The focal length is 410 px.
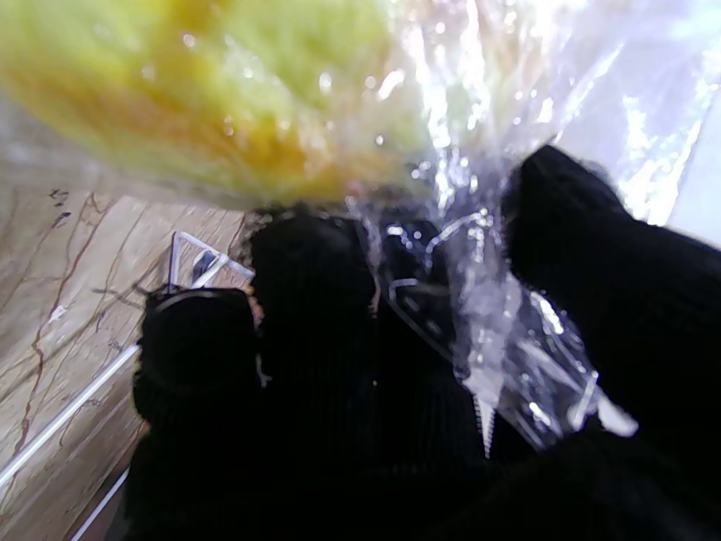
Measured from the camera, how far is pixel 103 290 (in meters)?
0.209

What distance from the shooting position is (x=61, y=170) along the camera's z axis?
0.142 meters

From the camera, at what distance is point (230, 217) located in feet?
1.020

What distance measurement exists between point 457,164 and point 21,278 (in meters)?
0.158

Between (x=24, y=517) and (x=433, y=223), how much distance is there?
0.344m

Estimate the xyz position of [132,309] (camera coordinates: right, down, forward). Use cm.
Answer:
(-13.2, 2.3, 25.0)

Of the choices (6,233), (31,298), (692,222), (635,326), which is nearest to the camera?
(635,326)

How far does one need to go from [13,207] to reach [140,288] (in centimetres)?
11.6

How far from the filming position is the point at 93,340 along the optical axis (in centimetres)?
23.0

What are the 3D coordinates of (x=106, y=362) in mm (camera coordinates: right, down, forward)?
(-153, 56, 260)

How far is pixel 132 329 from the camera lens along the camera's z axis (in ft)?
0.869

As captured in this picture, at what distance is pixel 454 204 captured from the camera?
94 millimetres

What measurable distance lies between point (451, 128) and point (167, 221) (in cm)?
18.3

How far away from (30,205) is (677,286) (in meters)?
0.174

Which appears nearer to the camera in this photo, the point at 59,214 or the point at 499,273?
the point at 499,273

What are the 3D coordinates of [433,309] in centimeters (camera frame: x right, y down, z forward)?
(1.7, 0.9, 9.4)

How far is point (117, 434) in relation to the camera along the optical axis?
1.179 feet

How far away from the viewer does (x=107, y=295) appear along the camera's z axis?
21.6 centimetres

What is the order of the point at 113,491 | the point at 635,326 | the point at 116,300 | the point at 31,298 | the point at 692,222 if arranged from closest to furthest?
the point at 635,326
the point at 31,298
the point at 116,300
the point at 113,491
the point at 692,222

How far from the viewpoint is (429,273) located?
0.095m

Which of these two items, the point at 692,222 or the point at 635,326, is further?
the point at 692,222

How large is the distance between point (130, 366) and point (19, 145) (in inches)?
8.42

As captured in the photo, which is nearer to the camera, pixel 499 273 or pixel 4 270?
pixel 499 273
